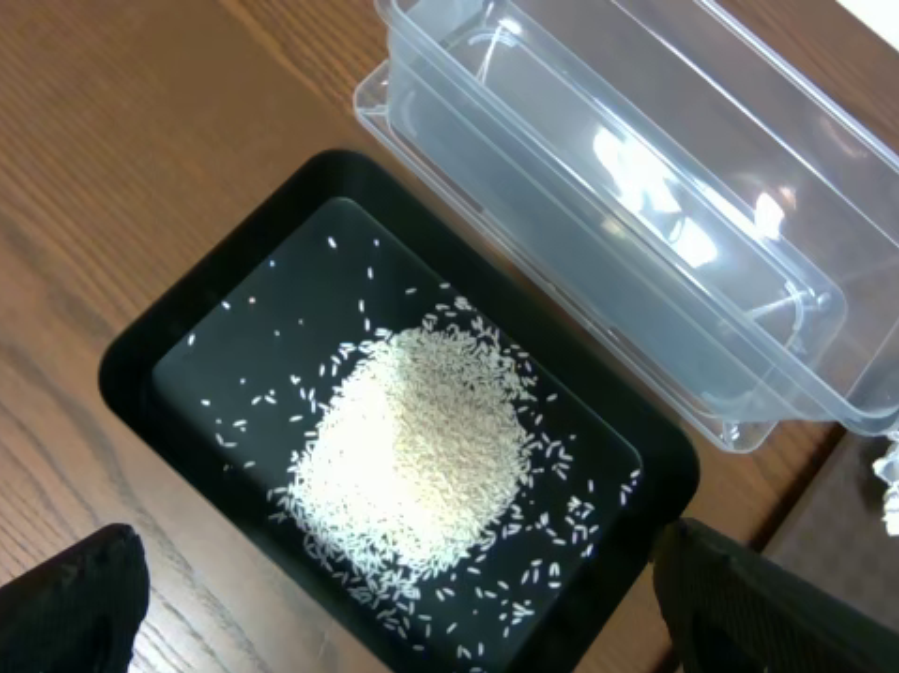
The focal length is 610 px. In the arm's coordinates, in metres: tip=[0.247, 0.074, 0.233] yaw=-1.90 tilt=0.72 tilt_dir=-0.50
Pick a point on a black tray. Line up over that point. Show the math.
Black tray: at (293, 261)
Where the gripper would land: (328, 510)
Error right in the picture ≈ -0.026 m
Error up in the picture ≈ 0.140 m
Picture right, in the arm's axes = (cos(yaw), sin(yaw)) = (cos(-1.90), sin(-1.90)) = (-0.323, -0.946)
Picture up, in the arm's axes = (-sin(yaw), cos(yaw)) = (0.946, -0.323)
Move = error right * picture right + error up * picture up = -0.026 * (-0.323, -0.946) + 0.140 * (0.946, -0.323) = (0.141, -0.021) m
Target = tip + move = (0.247, 0.074) + (0.141, -0.021) = (0.388, 0.053) m
Distance to move = sqrt(0.141^2 + (-0.021)^2) = 0.143 m
Lined up already (within 0.02 m)? 0.143 >= 0.02, so no
